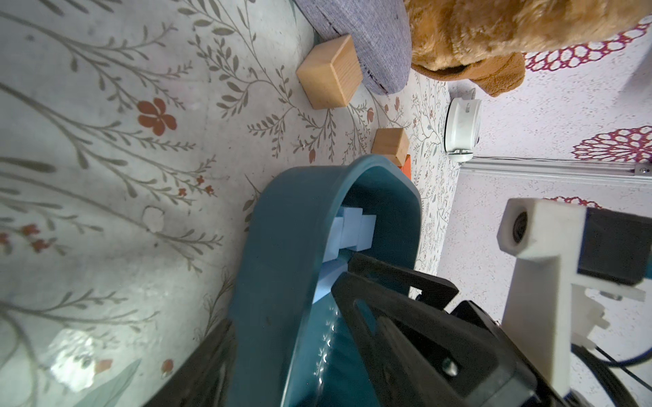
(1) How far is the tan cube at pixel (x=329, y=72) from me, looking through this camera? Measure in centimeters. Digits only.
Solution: 14.1
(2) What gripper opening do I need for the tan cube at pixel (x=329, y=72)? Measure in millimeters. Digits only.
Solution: 42
